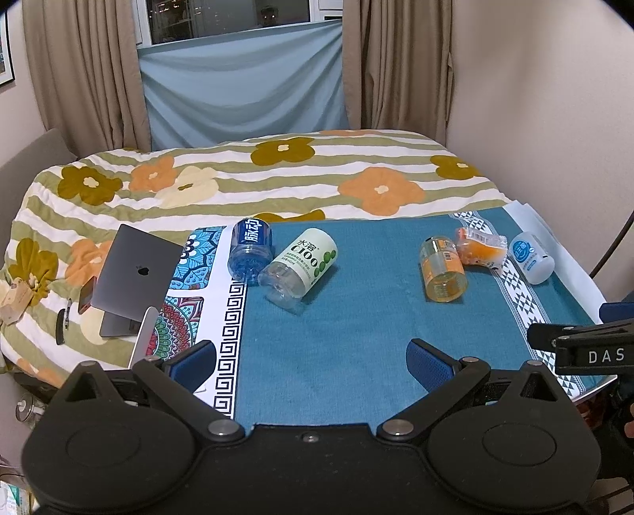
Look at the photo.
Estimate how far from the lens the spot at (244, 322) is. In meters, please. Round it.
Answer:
about 0.39 meters
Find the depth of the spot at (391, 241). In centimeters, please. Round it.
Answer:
about 48 centimeters
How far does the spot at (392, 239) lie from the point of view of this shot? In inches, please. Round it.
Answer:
about 19 inches
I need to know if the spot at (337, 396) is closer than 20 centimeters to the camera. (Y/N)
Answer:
N
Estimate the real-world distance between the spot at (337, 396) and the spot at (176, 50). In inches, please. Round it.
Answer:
about 66 inches
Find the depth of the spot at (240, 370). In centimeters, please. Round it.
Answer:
about 34 centimeters
